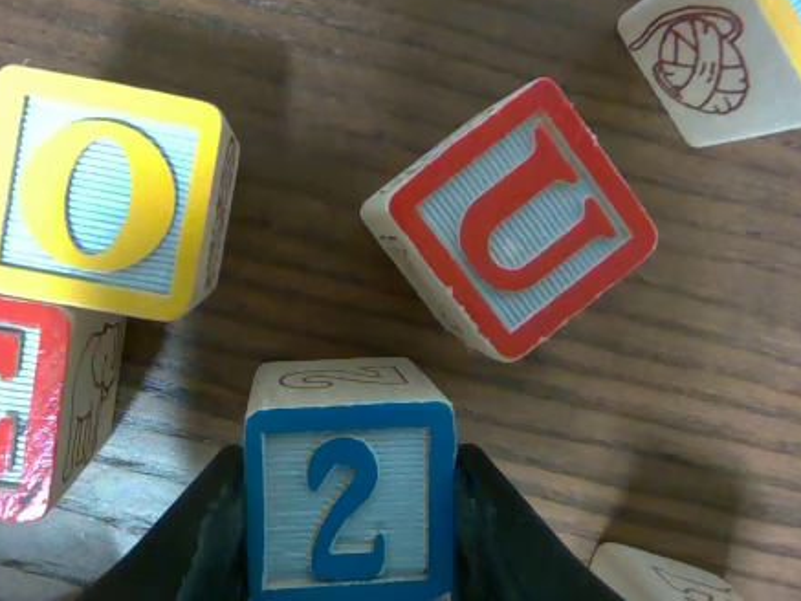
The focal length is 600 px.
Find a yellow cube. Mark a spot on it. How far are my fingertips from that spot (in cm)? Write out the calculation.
Where the fingertips would meet: pixel (334, 482), depth: about 9.5 cm
Yellow cube: pixel (109, 154), depth: about 7.6 cm
Forward = object depth - fingertip depth = 7.6 - 9.5 = -1.9 cm
Right of the fingertips: about -2.8 cm
Down from the fingertips: about -4.9 cm
Straight-line distance = sqrt(forward^2 + right^2 + down^2) = sqrt((-1.9)^2 + (-2.8)^2 + (-4.9)^2) = 6.0 cm
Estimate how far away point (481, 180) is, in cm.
8.2
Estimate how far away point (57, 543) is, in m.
0.11
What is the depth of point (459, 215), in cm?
8.2
